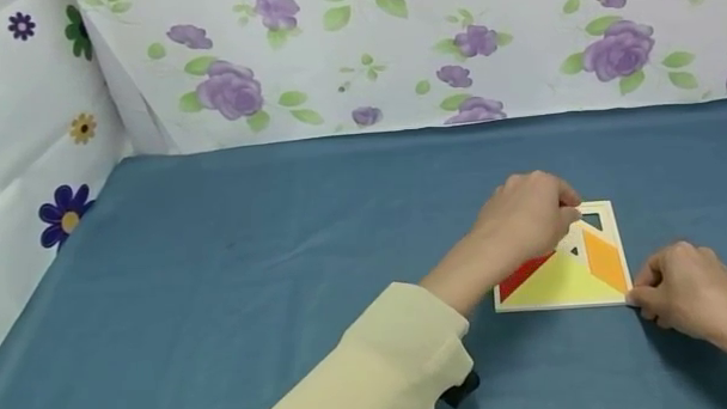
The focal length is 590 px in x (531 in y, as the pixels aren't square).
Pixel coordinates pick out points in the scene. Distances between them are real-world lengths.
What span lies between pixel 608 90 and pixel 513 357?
363 mm

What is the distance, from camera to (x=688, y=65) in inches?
24.18

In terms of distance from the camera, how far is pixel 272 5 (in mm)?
605

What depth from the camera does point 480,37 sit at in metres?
0.62

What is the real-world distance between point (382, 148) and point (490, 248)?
34.3 cm

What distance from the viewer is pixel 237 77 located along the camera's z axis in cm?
69.1

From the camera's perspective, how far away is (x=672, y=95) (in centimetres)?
64.6

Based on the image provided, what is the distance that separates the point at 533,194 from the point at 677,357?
204mm

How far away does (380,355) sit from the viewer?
38.4cm

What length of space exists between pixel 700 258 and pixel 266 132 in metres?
0.51

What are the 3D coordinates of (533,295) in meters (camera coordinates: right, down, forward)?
(0.158, 0.095, 0.541)

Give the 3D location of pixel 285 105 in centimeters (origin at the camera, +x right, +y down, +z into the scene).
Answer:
(-8.9, -12.9, 71.0)

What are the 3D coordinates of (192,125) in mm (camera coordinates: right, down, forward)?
(-201, -108, 750)

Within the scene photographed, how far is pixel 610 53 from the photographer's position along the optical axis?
61.8 cm

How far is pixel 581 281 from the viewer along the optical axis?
21.36 inches

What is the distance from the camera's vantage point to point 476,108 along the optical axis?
27.50 inches
